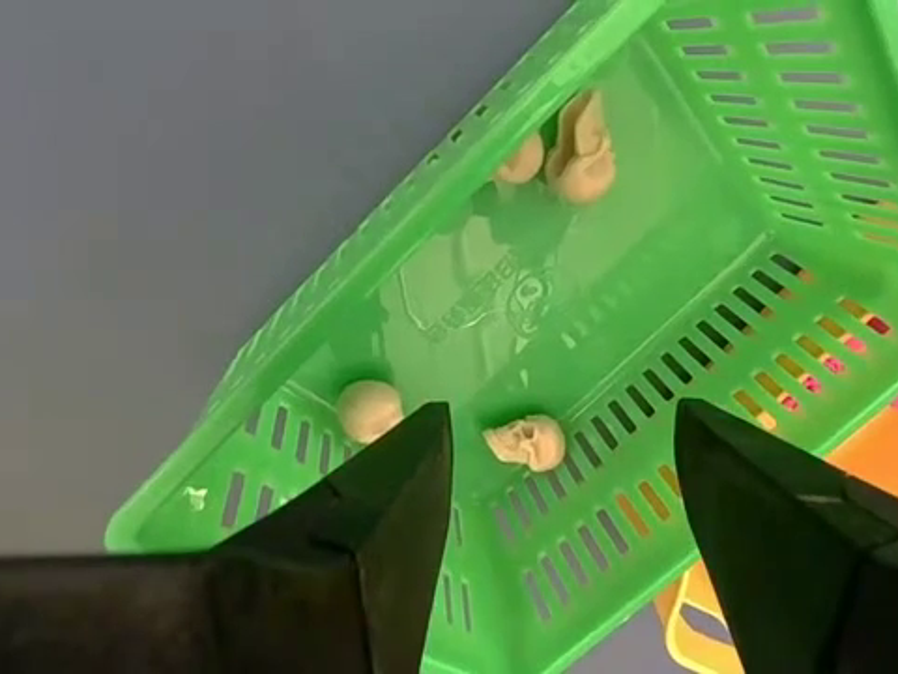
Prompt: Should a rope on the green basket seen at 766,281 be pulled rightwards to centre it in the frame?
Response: No

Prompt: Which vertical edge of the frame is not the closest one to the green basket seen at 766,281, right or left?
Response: Left

